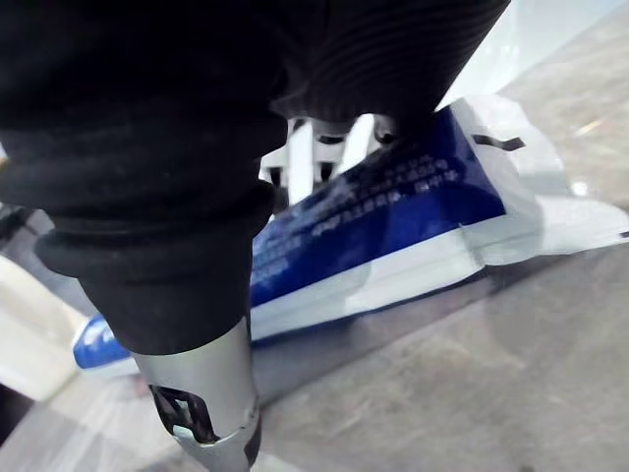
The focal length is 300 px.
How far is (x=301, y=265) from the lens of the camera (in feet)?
0.322

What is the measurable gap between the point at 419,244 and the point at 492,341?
0.032m

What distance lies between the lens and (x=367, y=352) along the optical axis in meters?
0.102

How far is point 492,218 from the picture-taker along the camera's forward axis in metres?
0.081

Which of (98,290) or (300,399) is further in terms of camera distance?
(300,399)

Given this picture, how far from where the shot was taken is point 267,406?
4.09 inches

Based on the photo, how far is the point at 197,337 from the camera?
6.0cm

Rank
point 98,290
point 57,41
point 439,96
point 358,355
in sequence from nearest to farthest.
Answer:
point 57,41 < point 98,290 < point 439,96 < point 358,355

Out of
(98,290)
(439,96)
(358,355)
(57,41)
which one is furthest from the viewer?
(358,355)

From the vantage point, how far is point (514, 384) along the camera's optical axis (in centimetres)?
6.5

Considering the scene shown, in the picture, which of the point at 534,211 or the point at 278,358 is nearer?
the point at 534,211

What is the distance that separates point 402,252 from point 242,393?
0.189 feet

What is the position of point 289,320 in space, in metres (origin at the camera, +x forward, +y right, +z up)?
(0.104, -0.006, -0.025)

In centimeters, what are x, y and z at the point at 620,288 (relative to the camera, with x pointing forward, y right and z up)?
(8.0, 8.7, -1.1)

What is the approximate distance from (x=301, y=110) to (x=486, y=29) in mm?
42

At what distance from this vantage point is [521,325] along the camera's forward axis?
7.4cm

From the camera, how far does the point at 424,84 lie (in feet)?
0.222

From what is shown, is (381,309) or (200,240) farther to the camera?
(381,309)

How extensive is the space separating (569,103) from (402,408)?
16.1 cm

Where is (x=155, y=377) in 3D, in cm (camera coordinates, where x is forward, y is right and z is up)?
(6.3, -3.2, -2.7)

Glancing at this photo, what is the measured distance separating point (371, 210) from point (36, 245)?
0.273 feet

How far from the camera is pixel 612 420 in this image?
0.209 feet
